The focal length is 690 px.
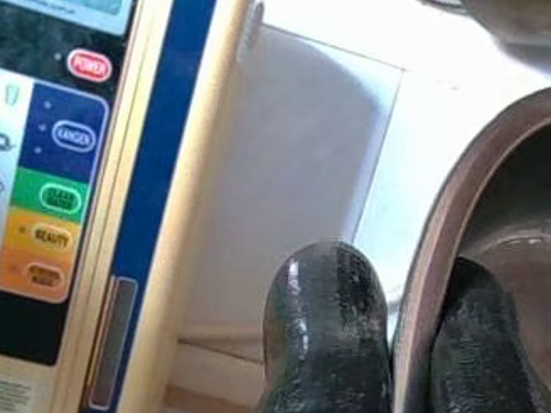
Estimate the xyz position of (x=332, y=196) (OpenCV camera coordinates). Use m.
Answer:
(0.044, -0.007, 0.511)

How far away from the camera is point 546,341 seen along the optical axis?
16.0cm

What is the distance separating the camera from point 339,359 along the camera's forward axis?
72mm

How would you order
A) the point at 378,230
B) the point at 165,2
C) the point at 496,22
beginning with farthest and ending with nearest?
the point at 378,230
the point at 496,22
the point at 165,2

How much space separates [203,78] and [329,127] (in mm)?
188

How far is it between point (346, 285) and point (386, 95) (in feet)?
1.422

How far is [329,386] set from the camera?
68 millimetres

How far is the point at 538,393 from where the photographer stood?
0.219 feet

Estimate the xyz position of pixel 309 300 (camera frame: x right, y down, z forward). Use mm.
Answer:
(4, 12, 86)

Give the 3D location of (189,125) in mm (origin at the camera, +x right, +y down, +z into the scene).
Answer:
(-40, -38, 337)

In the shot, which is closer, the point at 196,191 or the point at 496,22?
the point at 196,191

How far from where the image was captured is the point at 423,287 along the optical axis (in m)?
0.084

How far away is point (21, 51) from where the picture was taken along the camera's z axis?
13.03 inches

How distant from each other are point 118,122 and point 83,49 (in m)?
0.036

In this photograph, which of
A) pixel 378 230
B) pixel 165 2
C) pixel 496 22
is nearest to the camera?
pixel 165 2

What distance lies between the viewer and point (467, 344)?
75mm

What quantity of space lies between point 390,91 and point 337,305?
17.29 inches

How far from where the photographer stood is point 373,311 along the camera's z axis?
0.084 m

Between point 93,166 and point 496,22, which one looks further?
point 496,22

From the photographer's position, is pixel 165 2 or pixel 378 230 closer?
pixel 165 2

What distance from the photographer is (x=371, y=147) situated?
20.00 inches
